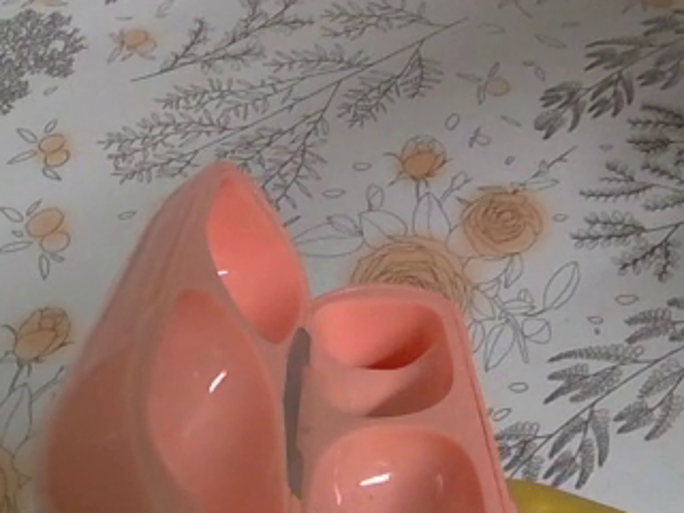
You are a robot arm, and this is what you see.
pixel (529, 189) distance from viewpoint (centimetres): 29
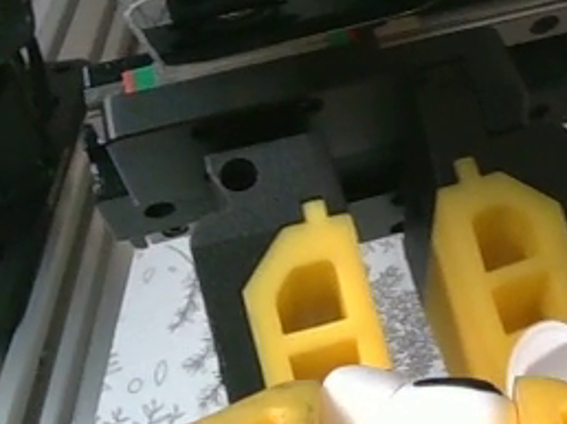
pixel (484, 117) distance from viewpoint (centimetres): 14
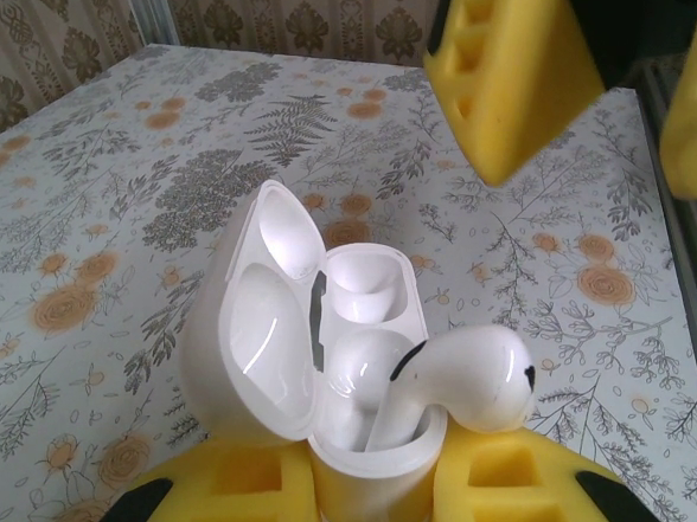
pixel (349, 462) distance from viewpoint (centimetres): 7
